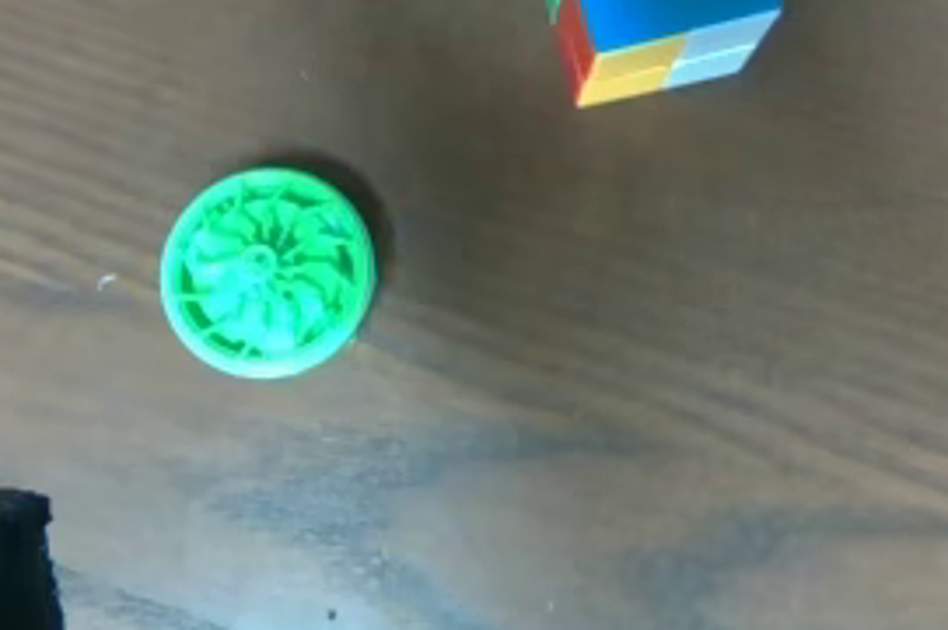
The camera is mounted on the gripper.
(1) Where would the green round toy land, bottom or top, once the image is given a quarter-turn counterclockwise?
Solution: Bottom
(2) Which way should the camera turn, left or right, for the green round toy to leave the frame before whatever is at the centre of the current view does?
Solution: Right
